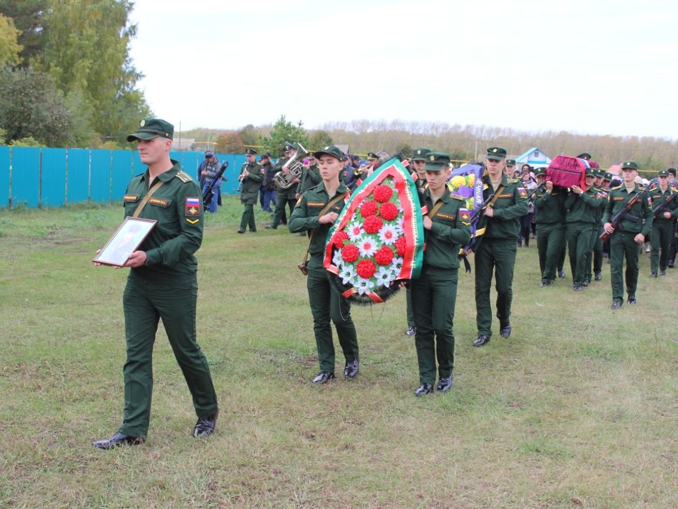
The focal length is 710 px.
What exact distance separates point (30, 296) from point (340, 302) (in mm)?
5350

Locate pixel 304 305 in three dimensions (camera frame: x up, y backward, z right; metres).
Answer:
(-0.73, -10.04, -0.49)

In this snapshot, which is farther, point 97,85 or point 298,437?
point 97,85

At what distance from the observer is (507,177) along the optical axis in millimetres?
9321

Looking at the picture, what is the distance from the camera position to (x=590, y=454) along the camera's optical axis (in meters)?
4.99

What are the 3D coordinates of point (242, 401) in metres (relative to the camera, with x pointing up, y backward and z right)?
(-1.21, -5.83, -0.79)

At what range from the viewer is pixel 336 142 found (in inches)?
2599

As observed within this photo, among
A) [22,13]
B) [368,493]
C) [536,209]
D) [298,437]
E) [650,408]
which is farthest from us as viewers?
[22,13]

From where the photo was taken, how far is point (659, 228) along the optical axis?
1462 cm

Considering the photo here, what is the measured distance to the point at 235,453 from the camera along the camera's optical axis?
4.74 m

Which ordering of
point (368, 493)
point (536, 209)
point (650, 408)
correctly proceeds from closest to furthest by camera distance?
point (368, 493) < point (650, 408) < point (536, 209)

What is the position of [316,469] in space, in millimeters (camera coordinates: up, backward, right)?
(-1397, -4604, -143)

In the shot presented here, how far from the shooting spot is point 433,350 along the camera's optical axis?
6.42 metres

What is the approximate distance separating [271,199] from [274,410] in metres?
18.4

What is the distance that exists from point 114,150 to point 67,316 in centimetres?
1870

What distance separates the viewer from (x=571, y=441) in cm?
523

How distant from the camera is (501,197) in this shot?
843cm

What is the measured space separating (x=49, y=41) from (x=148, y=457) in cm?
4466

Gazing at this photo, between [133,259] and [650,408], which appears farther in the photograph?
[650,408]

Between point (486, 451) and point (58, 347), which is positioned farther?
point (58, 347)

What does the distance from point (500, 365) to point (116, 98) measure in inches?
1829

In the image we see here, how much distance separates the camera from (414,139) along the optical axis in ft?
218

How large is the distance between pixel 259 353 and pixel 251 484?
10.0 feet
